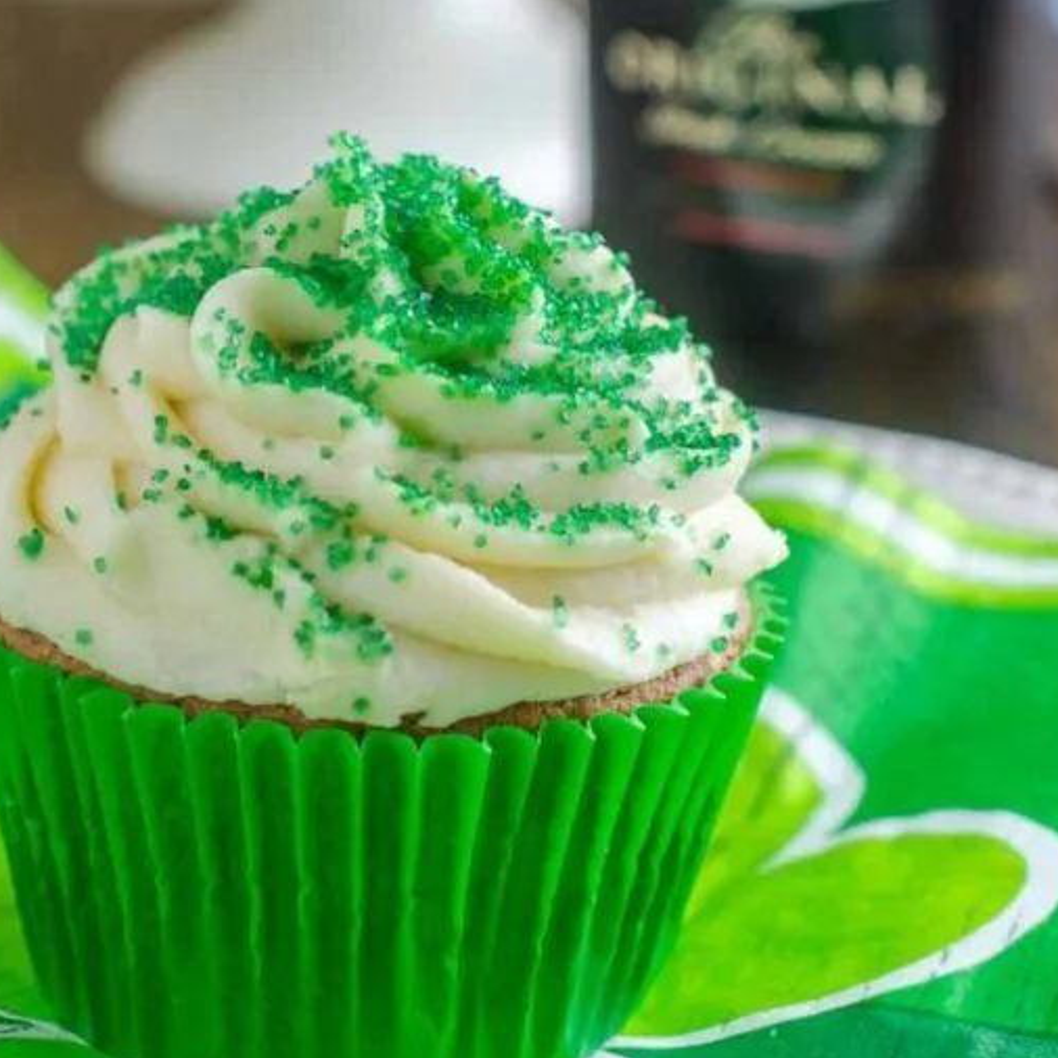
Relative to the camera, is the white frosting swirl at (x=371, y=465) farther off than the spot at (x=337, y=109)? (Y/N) N
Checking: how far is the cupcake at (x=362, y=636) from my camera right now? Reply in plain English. I'd estimate 34.6 cm.
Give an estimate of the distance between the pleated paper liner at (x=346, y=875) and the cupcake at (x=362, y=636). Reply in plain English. Approximately 2.4 cm.
